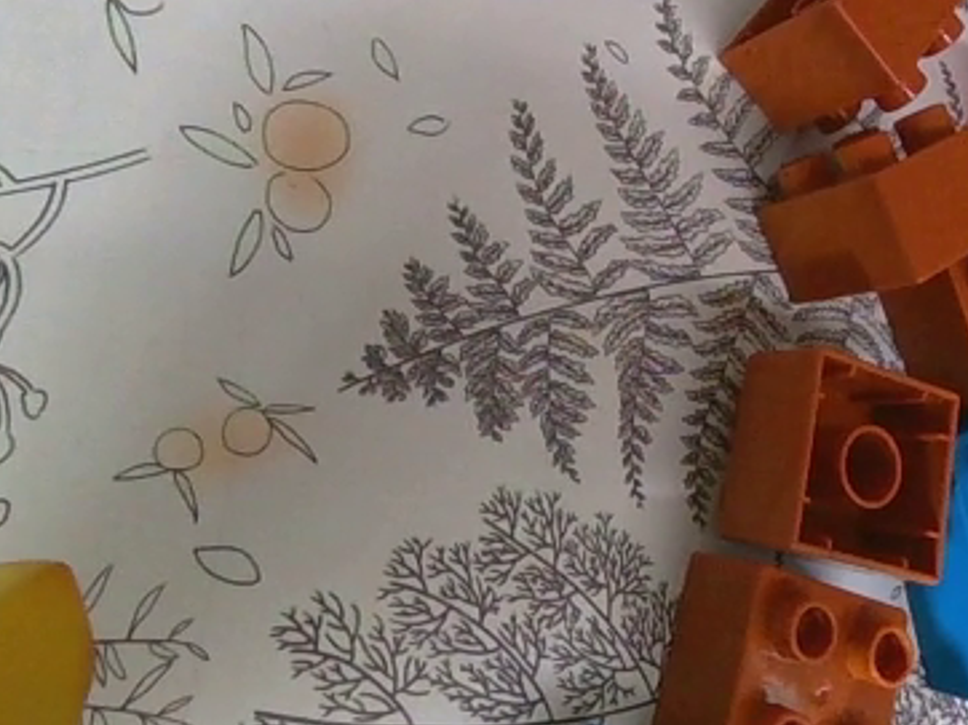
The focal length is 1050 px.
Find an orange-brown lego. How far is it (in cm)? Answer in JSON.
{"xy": [784, 664], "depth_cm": 15.6}
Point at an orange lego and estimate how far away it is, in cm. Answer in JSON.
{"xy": [838, 36], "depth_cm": 17.2}
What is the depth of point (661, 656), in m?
0.168
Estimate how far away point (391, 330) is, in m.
0.156
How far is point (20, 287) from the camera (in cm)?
13.3
